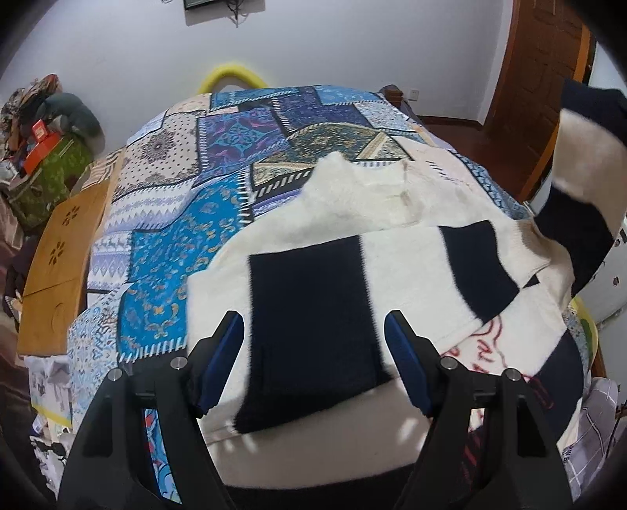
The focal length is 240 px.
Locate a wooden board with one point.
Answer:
(59, 259)

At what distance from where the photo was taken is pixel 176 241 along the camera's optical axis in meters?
0.322

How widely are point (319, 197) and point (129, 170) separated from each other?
0.505 meters

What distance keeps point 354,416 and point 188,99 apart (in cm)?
82.2

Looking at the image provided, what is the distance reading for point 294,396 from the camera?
0.139 metres

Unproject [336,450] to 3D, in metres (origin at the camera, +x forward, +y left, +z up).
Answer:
(0.111, -0.013, -0.121)

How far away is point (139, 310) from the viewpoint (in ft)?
0.794

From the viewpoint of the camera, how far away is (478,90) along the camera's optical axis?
139.4cm

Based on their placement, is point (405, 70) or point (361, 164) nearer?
point (361, 164)

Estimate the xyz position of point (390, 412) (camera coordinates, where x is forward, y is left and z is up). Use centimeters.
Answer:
(12.3, -4.8, -10.1)

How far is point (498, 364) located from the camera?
0.139 metres

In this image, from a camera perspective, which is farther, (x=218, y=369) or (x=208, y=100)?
(x=208, y=100)

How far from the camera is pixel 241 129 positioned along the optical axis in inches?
18.96

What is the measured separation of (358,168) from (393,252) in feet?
0.395

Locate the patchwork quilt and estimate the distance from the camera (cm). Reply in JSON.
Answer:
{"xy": [220, 165], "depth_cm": 41.3}

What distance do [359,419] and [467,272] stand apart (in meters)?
0.184

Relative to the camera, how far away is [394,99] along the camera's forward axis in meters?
0.788

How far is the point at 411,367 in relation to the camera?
0.076m

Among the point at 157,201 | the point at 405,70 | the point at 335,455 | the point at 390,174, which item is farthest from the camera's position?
the point at 405,70
